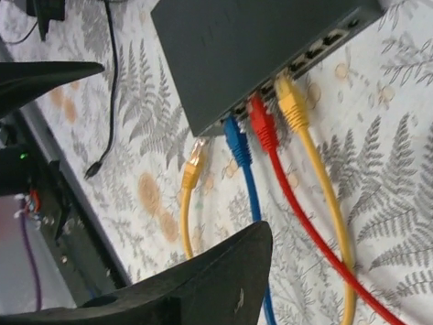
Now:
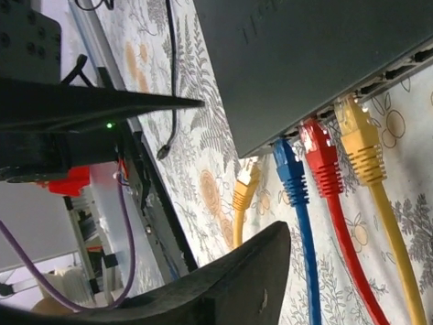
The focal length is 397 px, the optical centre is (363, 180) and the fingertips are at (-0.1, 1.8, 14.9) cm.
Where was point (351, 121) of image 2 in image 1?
[285, 89]
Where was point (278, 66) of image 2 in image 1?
[231, 59]
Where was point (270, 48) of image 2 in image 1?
[225, 48]
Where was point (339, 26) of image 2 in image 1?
[276, 26]
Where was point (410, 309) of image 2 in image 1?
[334, 222]
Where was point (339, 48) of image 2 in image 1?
[277, 40]
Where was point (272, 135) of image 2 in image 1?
[224, 110]
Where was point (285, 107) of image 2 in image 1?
[237, 86]
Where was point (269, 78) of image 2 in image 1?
[224, 68]
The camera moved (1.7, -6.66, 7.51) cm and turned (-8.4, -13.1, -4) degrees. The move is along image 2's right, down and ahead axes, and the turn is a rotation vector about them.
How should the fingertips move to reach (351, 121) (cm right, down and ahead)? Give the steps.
In image 1: (285, 89)
Lens distortion: small
Without the rotation = (285, 89) rotated by (8.4, 13.1, 4) degrees = (384, 25)
Parallax in y = 25 - 121 = -96 px
Pixels from centre = 25 - 180 = -155 px
Depth = (focal length * move down - pixels from centre * move ahead) / parallax = (397 * (-6.66) - (-155) * 7.51) / (-96) = (-2644.02 - (-1164.05)) / (-96) = -1479.97 / (-96) = 15.4 cm
Right of the camera = (x - centre x) * depth / focal length = (351 - 363) * 15.4 / 397 = -0.5 cm
Down from the camera = (y - centre y) * depth / focal length = (121 - 180) * 15.4 / 397 = -2.3 cm
Offset = (right, down, depth) - fingertips = (-0.5, -2.3, 15.4) - (-0.1, 1.8, 14.9) = (-0.4, -4.1, 0.5) cm
Between the fingers? no
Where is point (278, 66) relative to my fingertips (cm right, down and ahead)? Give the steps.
In image 1: (231, 59)
Lens distortion: small
Without the rotation = (231, 59) rotated by (8.4, 13.1, 4) degrees = (332, -7)
Parallax in y = -7 - 66 = -73 px
Pixels from centre = -7 - 180 = -187 px
Depth = (focal length * move down - pixels from centre * move ahead) / parallax = (397 * (-6.66) - (-187) * 7.51) / (-73) = (-2644.02 - (-1404.37)) / (-73) = -1239.65 / (-73) = 17.0 cm
Right of the camera = (x - centre x) * depth / focal length = (278 - 363) * 17.0 / 397 = -3.6 cm
Down from the camera = (y - centre y) * depth / focal length = (66 - 180) * 17.0 / 397 = -4.9 cm
Offset = (right, down, depth) - fingertips = (-3.6, -4.9, 17.0) - (-0.1, 1.8, 14.9) = (-3.5, -6.7, 2.1) cm
Between the fingers? no
